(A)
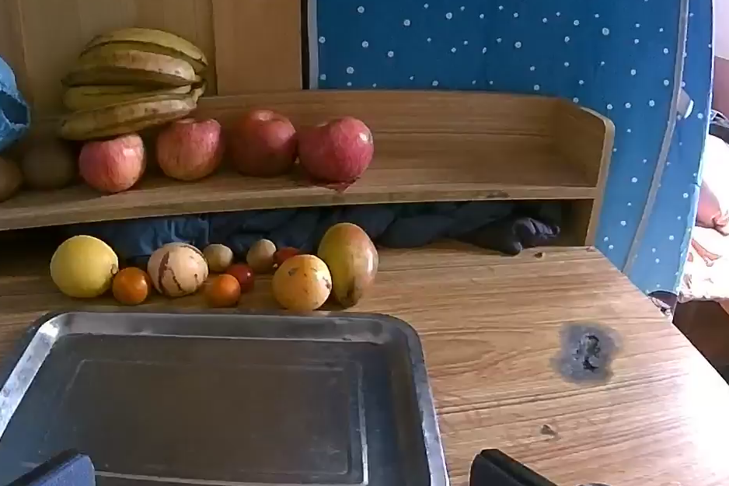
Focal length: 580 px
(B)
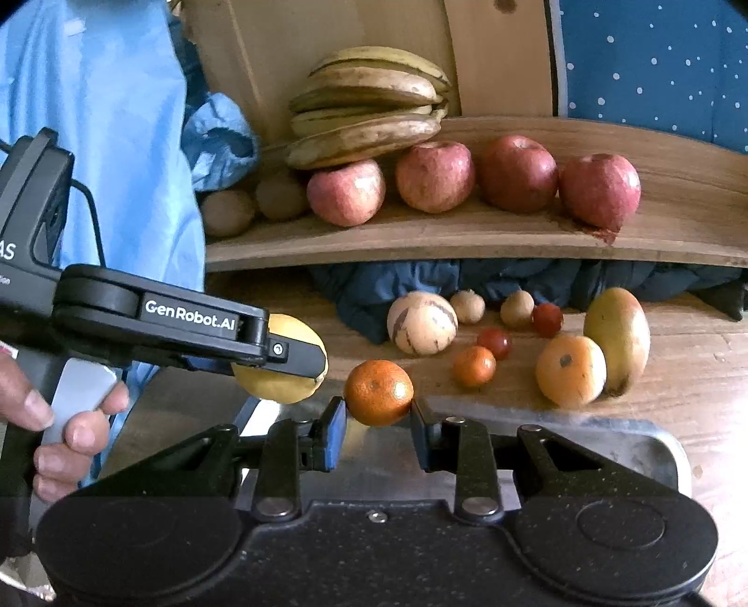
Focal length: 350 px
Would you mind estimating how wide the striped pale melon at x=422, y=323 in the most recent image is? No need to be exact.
Something like 2 in.
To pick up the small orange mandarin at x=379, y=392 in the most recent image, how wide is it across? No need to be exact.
Best guess: 1 in.
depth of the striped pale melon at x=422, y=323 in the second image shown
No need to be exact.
I'd say 10 in.
